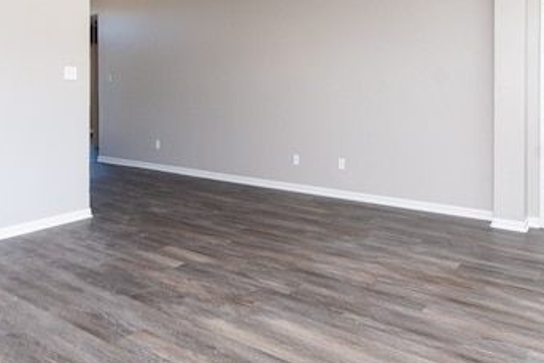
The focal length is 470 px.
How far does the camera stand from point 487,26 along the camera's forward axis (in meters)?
4.11

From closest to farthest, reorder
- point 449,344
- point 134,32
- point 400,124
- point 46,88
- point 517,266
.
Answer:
point 449,344
point 517,266
point 46,88
point 400,124
point 134,32

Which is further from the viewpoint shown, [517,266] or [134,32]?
[134,32]

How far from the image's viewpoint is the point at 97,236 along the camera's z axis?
391 cm

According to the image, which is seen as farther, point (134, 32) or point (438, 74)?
point (134, 32)

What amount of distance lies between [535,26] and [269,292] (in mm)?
3100

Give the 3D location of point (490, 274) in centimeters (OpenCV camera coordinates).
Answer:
(139, 58, 310)

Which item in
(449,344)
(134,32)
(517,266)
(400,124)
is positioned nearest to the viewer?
(449,344)

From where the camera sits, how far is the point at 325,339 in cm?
233

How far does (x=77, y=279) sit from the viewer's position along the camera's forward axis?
3.04m

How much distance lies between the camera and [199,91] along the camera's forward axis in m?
6.29

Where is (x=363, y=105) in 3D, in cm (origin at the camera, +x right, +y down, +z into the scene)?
(97, -81, 496)

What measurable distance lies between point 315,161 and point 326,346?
10.8ft

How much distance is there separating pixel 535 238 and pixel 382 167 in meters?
1.55

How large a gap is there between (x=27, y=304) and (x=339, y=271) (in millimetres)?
1838

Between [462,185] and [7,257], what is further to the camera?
[462,185]

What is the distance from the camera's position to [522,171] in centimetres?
398

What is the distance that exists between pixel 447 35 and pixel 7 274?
406 cm

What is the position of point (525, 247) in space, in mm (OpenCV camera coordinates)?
(1903, 480, 3624)

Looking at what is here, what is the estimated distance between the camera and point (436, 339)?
232cm

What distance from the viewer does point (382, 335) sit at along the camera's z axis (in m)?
2.37

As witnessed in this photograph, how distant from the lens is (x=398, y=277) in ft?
10.0

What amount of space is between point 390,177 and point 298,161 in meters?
1.15
